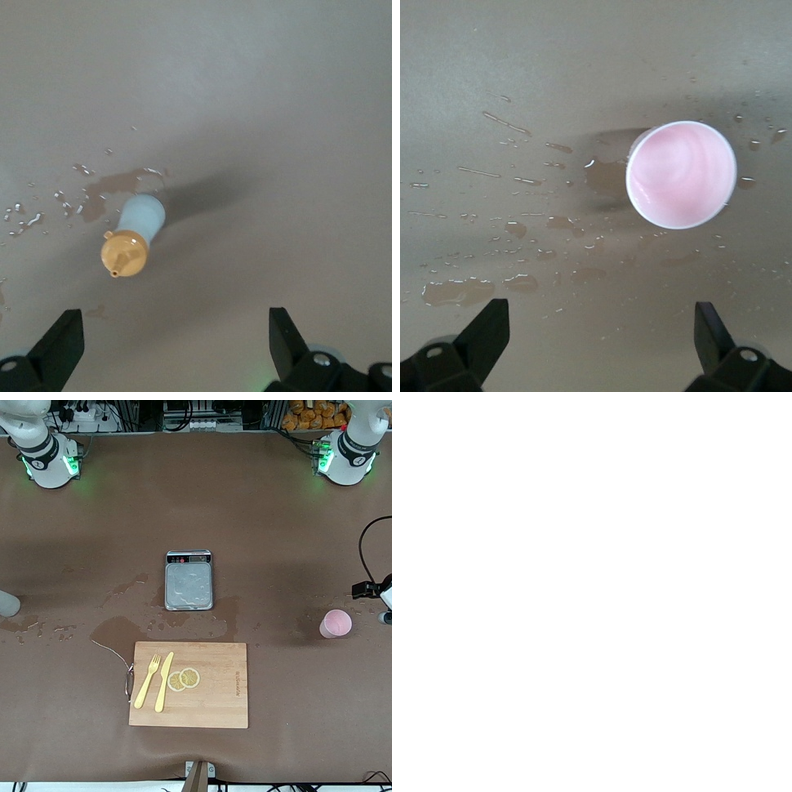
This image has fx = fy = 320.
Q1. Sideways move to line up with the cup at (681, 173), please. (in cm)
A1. 6.5 cm to the right.

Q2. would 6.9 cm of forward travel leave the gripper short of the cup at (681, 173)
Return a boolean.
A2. true

